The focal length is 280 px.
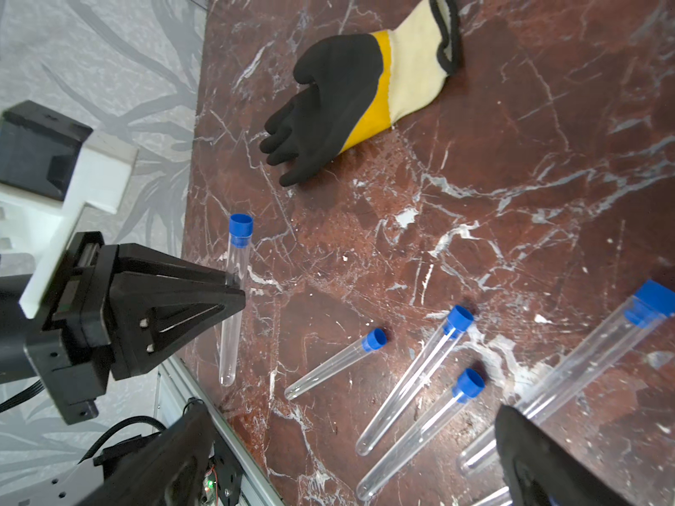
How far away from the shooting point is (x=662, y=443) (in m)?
0.134

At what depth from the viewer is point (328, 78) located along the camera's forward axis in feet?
0.951

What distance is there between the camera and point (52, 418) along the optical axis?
59.4 centimetres

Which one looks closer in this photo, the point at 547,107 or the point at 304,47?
the point at 547,107

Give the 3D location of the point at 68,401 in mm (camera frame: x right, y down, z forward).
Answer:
(-141, 73, 156)

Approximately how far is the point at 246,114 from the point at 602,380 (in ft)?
1.610

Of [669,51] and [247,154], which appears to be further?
[247,154]

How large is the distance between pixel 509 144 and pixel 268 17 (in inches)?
15.76

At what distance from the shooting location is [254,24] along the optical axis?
44.3 cm

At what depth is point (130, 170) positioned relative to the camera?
14.6 centimetres

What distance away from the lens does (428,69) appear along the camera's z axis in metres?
0.223

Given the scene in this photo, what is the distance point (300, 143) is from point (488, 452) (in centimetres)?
29.7

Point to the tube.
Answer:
[230, 342]

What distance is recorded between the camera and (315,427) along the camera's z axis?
311 mm

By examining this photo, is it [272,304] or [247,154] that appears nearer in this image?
[272,304]

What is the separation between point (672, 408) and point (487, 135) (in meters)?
0.173

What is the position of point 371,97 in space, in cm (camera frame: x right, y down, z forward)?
(3.1, -12.7, 24.9)

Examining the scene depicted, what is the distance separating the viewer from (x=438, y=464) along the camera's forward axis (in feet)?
0.702
